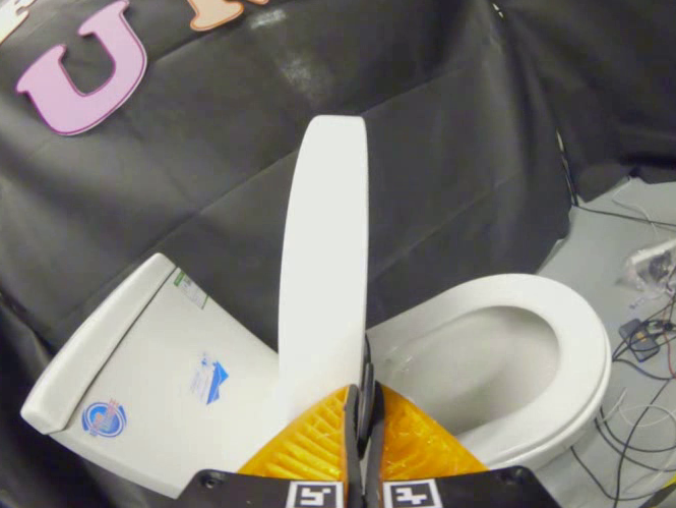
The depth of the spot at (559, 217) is 90 centimetres.
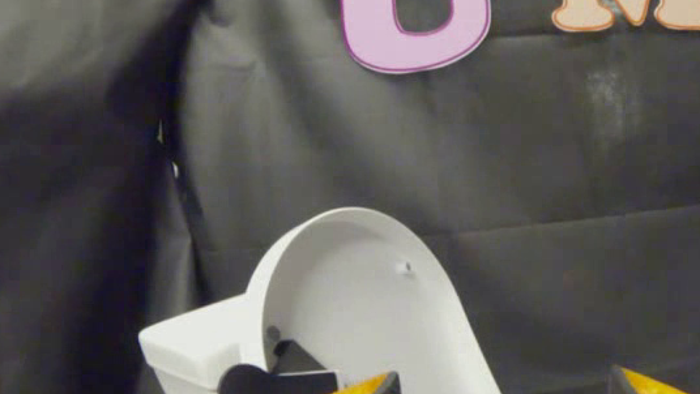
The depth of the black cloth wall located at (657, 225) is 60 centimetres.
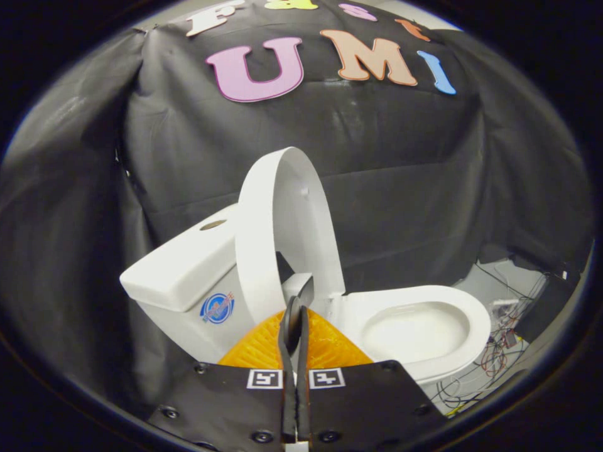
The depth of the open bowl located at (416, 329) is 41 centimetres.
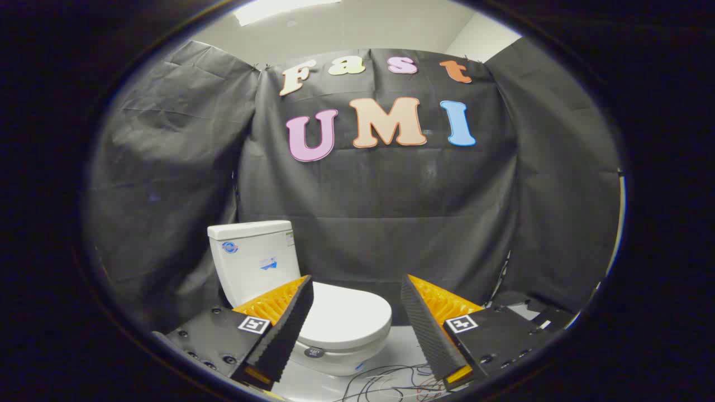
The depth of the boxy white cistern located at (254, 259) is 54 centimetres.
